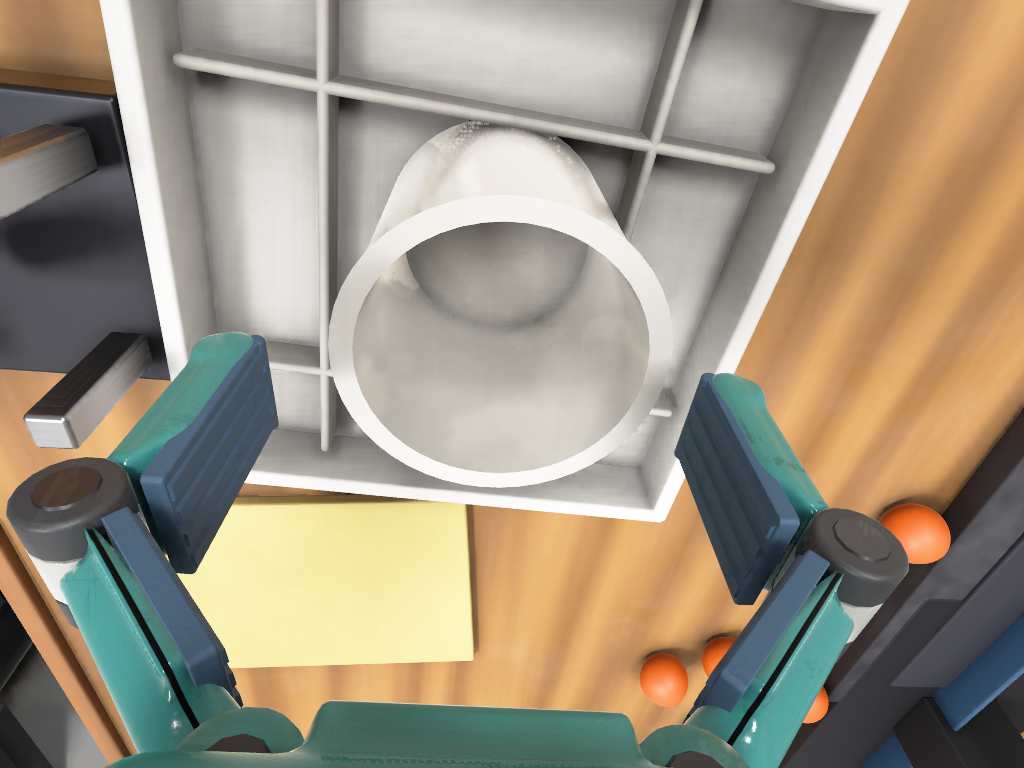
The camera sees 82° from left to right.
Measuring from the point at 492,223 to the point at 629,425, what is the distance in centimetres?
9.6

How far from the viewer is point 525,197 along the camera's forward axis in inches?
5.10

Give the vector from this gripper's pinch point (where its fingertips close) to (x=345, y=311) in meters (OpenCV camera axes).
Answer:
(-0.035, -0.021, 0.008)

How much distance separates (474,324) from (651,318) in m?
0.11

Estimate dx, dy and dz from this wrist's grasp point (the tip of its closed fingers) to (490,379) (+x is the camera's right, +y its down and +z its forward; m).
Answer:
(-0.002, -0.004, 0.077)

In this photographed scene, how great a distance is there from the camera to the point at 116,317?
0.23 m

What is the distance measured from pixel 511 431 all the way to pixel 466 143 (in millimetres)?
92

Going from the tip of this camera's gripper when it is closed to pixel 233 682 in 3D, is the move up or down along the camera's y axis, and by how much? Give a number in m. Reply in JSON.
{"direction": "down", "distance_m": 0.036}

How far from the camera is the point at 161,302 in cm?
20.9

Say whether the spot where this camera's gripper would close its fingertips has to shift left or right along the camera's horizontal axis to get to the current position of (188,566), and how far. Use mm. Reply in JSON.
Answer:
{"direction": "left", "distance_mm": 50}

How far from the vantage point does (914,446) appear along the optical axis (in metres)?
0.32

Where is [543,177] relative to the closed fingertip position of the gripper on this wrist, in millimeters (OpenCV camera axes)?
(15, -57, 17)

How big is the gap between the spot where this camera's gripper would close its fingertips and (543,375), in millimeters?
76

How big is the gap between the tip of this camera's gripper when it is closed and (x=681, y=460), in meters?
0.05

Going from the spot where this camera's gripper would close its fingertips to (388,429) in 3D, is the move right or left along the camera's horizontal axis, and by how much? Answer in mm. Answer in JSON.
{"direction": "left", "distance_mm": 29}

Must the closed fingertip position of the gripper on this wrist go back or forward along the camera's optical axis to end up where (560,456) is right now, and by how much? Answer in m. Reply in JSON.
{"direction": "forward", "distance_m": 0.041}

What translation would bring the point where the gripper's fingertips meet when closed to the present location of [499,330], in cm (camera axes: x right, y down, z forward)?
(0.1, -2.5, 10.4)

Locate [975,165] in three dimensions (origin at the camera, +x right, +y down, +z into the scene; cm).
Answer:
(18.4, -8.7, 23.2)

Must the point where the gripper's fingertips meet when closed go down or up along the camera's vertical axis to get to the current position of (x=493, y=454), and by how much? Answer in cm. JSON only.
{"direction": "down", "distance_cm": 1.9}

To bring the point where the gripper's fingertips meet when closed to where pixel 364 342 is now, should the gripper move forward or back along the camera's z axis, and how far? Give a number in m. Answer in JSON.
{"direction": "forward", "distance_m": 0.027}
